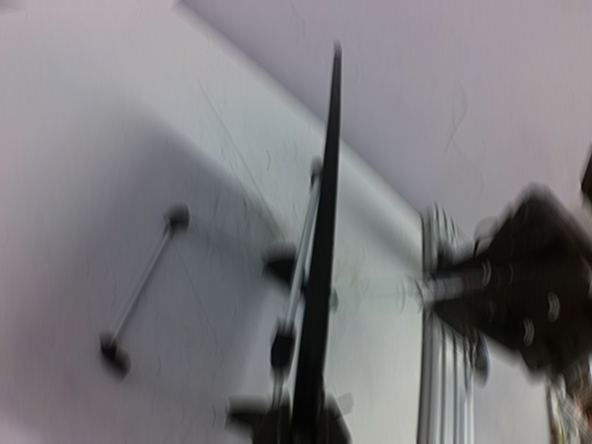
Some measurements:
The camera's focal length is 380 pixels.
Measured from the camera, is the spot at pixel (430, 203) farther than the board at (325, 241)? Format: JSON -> {"estimate": true}
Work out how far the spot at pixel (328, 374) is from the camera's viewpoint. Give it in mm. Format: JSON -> {"estimate_mm": 343}
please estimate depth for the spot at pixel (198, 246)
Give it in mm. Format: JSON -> {"estimate_mm": 333}
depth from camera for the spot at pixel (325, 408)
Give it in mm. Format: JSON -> {"estimate_mm": 83}
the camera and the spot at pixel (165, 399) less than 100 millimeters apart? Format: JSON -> {"estimate": false}
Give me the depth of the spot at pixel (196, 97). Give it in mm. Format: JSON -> {"estimate_mm": 461}
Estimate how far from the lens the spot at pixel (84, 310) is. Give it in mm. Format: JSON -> {"estimate_mm": 230}
